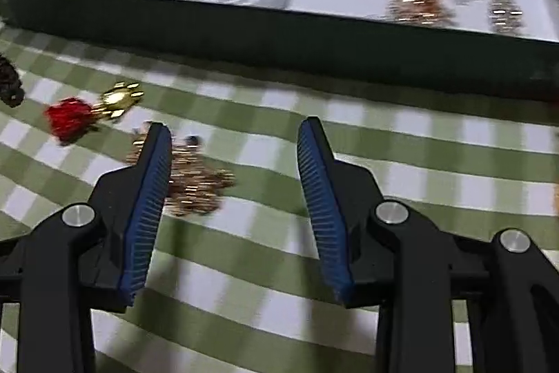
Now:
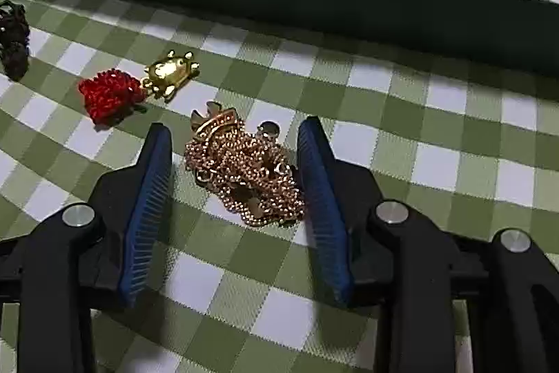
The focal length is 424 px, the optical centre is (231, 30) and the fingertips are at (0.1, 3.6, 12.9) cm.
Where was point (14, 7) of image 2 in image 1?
out of view
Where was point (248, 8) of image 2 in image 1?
[184, 47]
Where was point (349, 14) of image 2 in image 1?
[265, 48]
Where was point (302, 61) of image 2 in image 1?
[224, 88]
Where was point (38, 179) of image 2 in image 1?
[14, 185]
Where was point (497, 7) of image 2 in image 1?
[394, 36]
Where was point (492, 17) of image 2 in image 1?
[390, 45]
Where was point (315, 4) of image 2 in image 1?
[232, 41]
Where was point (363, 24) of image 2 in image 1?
[277, 56]
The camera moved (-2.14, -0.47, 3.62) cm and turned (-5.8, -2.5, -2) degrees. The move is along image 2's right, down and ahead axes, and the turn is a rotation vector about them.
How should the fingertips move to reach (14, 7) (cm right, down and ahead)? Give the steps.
Same point in image 1: out of view, so can't triangulate
Depth ≈ 17.5 cm
Right of the camera ≈ -9.9 cm
Down from the camera ≈ -1.0 cm
From the fingertips = (right, down, depth) - fingertips = (-9.9, -1.0, 17.5) - (0.1, 3.6, 12.9) = (-10.0, -4.6, 4.6) cm
Between the fingers? no
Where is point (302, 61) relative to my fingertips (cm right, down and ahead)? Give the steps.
Same point in image 1: (224, 88)
Lens distortion: small
Corrected for the turn = (224, 88) rotated by (5.8, 2.5, 2) degrees = (241, 45)
Disparity in x = 241 - 302 = -61 px
Pixels from centre = 241 - 231 = 10 px
Depth = (focal length * move right - pixels from centre * move ahead) / disparity = (424 * (-2.14) - 10 * 3.62) / (-61) = (-907.36 - 36.2) / (-61) = -943.56 / (-61) = 15.5 cm
Right of the camera = (x - centre x) * depth / focal length = (302 - 231) * 15.5 / 424 = 2.6 cm
Down from the camera = (y - centre y) * depth / focal length = (61 - 30) * 15.5 / 424 = 1.1 cm
From the fingertips = (right, down, depth) - fingertips = (2.6, 1.1, 15.5) - (0.1, 3.6, 12.9) = (2.5, -2.5, 2.6) cm
Between the fingers? no
